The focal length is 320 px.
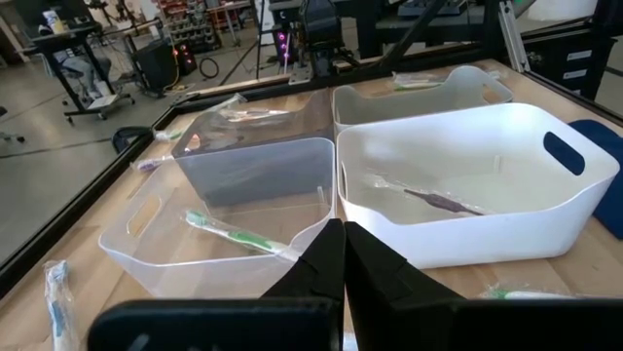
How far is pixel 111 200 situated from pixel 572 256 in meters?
0.568

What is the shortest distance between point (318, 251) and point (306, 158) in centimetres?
27.8

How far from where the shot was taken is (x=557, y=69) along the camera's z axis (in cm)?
77.3

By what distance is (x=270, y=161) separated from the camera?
36.1cm

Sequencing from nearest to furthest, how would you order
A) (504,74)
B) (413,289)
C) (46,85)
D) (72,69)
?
(413,289), (504,74), (72,69), (46,85)

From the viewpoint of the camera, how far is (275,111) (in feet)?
2.032

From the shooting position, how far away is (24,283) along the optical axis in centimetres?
35.7

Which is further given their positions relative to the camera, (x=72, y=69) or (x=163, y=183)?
(x=72, y=69)

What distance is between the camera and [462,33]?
746mm

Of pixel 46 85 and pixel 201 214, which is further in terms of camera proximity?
pixel 46 85

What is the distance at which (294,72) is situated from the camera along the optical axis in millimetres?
735

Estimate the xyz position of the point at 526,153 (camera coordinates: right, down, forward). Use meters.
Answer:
(0.214, -0.024, 0.315)

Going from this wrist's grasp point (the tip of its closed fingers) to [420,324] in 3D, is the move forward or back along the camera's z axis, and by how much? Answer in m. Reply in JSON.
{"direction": "back", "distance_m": 0.063}

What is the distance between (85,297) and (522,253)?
41.5 cm

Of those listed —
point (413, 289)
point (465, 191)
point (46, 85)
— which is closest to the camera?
point (413, 289)

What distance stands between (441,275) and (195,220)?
27.0 centimetres

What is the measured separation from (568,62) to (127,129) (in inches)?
40.64

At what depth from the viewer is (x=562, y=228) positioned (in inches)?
9.40

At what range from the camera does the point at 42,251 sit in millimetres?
394

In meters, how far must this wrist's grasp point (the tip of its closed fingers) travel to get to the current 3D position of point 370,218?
0.134

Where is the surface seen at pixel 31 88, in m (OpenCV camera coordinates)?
(-3.359, -1.064, 3.708)

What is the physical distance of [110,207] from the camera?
0.458 metres

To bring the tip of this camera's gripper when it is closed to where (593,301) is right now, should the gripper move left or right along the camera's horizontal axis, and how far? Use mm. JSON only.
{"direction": "right", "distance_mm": 23}

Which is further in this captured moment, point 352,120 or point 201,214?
point 352,120

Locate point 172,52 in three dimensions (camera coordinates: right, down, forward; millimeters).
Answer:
(-1543, -1371, 3418)

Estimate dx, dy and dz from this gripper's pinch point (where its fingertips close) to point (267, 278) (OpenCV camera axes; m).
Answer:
(-0.050, 0.067, 0.161)

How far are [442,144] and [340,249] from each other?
0.966ft
